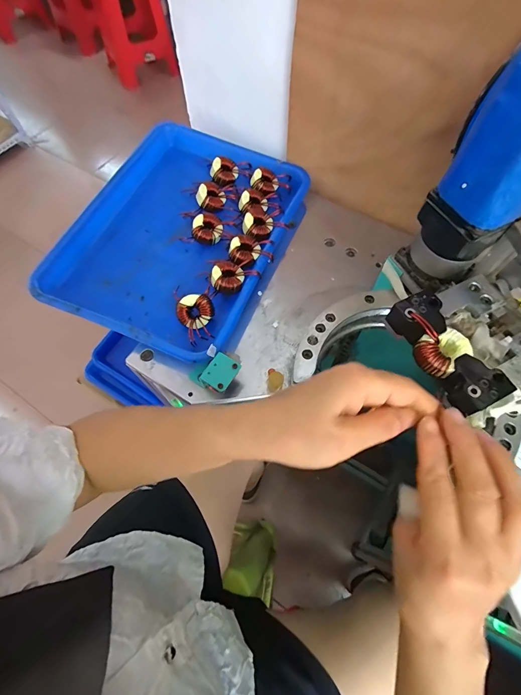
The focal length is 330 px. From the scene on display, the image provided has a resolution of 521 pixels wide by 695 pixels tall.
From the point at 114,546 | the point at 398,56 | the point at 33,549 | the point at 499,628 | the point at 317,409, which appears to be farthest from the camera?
the point at 114,546

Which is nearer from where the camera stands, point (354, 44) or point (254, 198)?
point (354, 44)

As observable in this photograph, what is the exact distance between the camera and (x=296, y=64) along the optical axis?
0.391m

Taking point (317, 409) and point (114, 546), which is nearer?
point (317, 409)

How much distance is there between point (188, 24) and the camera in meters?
0.445

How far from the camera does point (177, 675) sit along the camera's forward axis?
9.65 inches

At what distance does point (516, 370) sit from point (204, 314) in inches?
11.75

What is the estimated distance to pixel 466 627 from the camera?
0.712 ft

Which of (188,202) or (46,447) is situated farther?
(188,202)

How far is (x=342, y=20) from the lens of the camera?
0.338 metres

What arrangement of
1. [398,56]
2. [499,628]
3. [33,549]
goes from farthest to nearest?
[499,628] → [398,56] → [33,549]

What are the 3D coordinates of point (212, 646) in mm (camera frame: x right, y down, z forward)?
(-55, 344, 377)

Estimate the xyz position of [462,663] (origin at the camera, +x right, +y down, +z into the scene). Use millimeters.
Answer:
(134, 210, 217)

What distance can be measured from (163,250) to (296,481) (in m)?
0.945

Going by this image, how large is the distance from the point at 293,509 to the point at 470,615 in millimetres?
986

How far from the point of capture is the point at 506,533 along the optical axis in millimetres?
188

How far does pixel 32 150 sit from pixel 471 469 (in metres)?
2.856

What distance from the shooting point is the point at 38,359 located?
5.010ft

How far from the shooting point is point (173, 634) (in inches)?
10.62

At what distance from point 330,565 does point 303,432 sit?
3.469 feet

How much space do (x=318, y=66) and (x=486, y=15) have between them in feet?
0.553

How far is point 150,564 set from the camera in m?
0.433

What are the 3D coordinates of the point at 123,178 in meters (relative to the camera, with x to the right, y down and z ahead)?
(-0.198, -0.244, 0.473)
